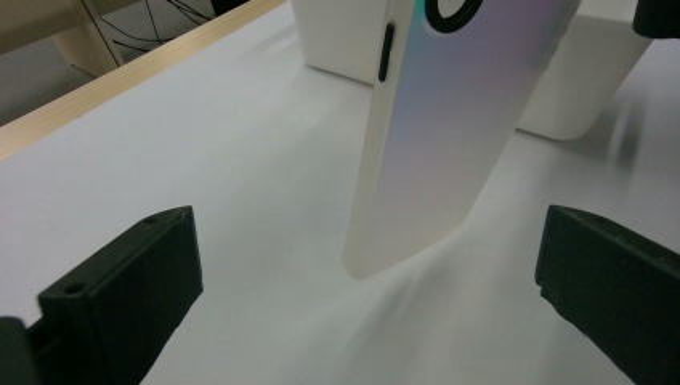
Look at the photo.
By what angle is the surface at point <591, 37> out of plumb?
2 deg.
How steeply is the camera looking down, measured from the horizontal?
49 deg.
